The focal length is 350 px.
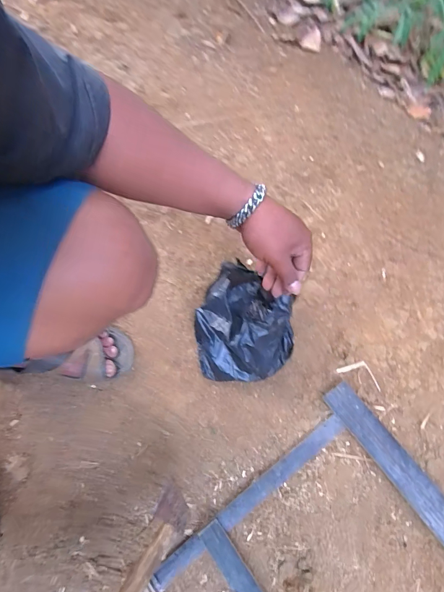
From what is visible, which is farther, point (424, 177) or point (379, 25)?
point (379, 25)

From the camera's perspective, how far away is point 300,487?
0.55 m

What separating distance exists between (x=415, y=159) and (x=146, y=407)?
2.671 ft

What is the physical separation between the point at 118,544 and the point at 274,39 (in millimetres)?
1320

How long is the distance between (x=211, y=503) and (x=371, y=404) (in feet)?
1.05

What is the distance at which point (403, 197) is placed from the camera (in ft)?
2.51

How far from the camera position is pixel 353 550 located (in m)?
0.50

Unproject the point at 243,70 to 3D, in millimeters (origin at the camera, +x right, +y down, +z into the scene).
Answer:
(60, -596, 988)

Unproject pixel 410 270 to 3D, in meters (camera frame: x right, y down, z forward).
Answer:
(0.383, -0.051, 0.694)

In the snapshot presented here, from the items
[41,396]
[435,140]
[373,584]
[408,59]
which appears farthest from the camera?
[408,59]

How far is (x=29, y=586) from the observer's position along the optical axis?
0.51 meters

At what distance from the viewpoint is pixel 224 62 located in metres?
1.03

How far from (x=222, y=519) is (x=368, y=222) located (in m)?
0.64

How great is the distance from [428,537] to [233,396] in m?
0.38

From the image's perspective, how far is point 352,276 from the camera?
0.70 meters

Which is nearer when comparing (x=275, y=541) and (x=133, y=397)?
(x=275, y=541)

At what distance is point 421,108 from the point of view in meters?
0.95

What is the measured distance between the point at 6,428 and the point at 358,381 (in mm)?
622

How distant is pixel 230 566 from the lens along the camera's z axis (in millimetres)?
486

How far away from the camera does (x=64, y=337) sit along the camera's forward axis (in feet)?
1.09

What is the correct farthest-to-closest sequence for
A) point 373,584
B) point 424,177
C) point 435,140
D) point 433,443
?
point 435,140
point 424,177
point 433,443
point 373,584

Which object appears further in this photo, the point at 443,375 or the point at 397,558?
the point at 443,375

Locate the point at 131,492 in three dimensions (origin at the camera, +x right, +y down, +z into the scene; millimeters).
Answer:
(-146, 321, 559)
